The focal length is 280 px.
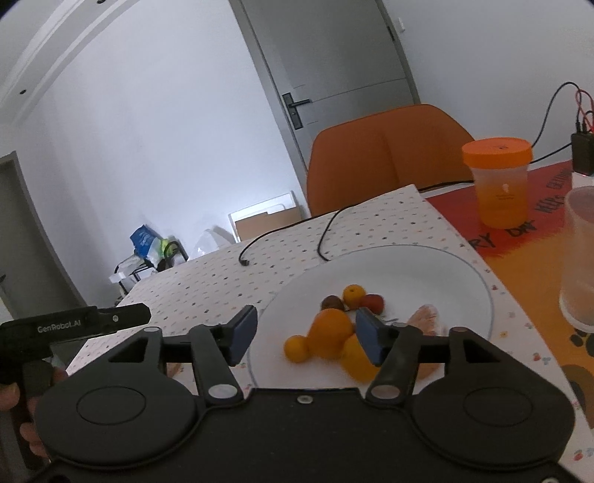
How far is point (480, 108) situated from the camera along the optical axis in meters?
0.860

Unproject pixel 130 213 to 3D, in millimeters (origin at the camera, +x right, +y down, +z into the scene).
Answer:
(-1364, -251, 1851)

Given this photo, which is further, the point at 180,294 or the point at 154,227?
the point at 154,227

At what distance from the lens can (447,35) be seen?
2.587 feet

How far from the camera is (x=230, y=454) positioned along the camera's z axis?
0.038m

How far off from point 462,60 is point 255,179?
1368 mm

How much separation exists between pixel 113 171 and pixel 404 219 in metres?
2.136

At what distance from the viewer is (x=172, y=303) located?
0.442 m

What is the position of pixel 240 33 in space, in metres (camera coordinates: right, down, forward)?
(-0.401, -1.310, 1.305)

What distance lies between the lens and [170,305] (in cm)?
43.9

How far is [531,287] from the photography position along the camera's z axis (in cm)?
20.4

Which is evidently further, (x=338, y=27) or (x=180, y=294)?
(x=338, y=27)

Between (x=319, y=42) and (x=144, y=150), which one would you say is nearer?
(x=319, y=42)

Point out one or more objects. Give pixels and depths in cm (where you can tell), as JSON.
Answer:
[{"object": "plate", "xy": [427, 268], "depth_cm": 25.2}, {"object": "yellow fruit", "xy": [355, 357], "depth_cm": 18.5}, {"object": "clear cup", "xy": [579, 260]}]

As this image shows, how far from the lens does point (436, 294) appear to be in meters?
0.231

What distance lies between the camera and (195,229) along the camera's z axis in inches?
74.18

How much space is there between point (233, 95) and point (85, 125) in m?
1.310

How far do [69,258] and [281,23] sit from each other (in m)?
2.783
